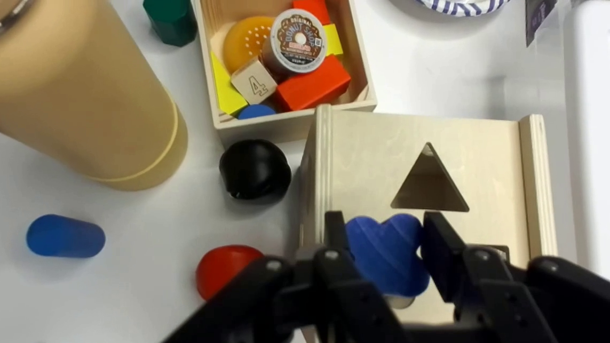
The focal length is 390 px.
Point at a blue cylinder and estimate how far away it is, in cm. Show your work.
Pixel: (65, 235)
Edges: (63, 257), (67, 217)
Apparent span = sqrt((67 - 63)^2 + (257 - 217)^2) = 40 px
Physical span ≈ 2.9 cm
Depth = focal length * physical span / apparent span = 390 * 2.9 / 40 = 28.3 cm
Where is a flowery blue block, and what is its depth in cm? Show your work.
Pixel: (385, 256)
Edges: (382, 222), (395, 297)
Apparent span = sqrt((395 - 382)^2 + (297 - 222)^2) = 76 px
Physical span ≈ 3.2 cm
Depth = focal length * physical span / apparent span = 390 * 3.2 / 76 = 16.4 cm
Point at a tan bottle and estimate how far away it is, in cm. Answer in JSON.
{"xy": [100, 107], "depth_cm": 20.6}
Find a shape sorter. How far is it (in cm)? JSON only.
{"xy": [366, 160], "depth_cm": 23.1}
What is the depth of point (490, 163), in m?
0.244
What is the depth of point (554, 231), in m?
0.226
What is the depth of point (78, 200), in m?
0.342
